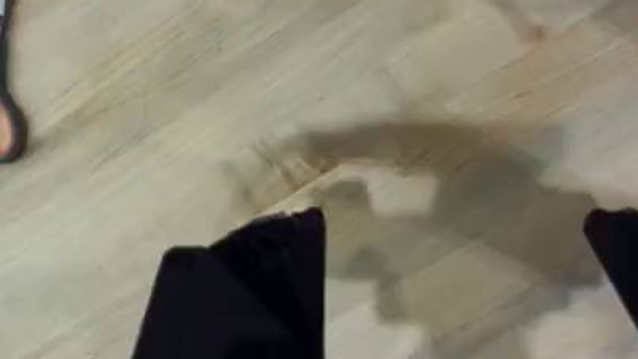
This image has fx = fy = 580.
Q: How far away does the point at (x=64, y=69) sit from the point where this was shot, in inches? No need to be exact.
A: 17 in
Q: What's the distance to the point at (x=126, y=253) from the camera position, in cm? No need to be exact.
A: 43 cm
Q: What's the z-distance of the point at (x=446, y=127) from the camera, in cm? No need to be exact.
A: 40 cm
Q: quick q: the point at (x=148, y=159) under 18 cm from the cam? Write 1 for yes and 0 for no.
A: 0
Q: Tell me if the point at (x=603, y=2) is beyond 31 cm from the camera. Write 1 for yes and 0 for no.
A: 1
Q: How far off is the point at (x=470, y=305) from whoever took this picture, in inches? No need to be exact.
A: 15 in
